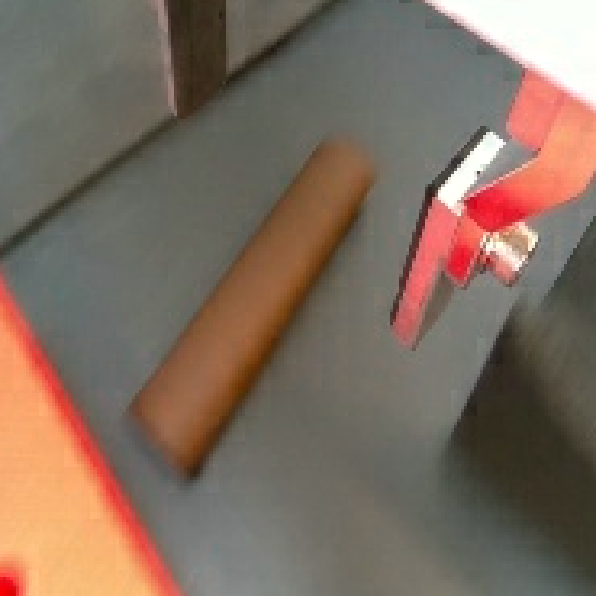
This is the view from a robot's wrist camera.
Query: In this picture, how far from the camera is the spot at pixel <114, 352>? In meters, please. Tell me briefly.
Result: 0.238 m from the camera.
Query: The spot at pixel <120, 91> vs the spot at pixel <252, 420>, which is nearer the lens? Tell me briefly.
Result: It looks like the spot at pixel <252, 420> is nearer.
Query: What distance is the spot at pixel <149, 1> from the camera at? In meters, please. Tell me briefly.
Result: The depth is 0.289 m.
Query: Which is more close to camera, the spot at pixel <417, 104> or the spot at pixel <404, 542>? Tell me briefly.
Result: The spot at pixel <404, 542>, I think.
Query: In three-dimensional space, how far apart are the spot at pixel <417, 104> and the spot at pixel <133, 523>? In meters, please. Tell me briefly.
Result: About 0.242 m apart.
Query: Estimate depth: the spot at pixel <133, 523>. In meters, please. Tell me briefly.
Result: Roughly 0.203 m.
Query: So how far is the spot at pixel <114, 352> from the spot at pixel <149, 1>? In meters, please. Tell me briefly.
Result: It's about 0.160 m.
